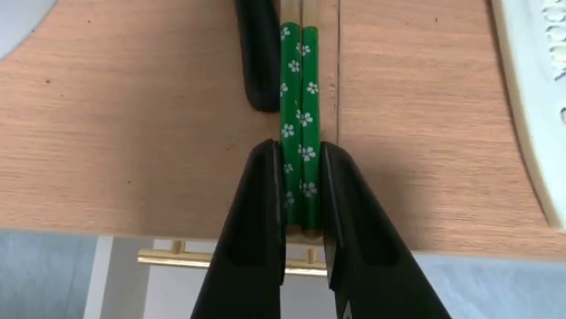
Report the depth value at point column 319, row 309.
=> ~52.1 centimetres.
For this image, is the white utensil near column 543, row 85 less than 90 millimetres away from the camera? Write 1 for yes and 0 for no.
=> 0
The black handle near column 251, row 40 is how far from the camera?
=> ~16.1 centimetres.
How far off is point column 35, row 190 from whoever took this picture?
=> ~15.5 centimetres.
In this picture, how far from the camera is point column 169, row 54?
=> ~17.6 centimetres.
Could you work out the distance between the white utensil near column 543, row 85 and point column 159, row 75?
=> ~17.1 centimetres.
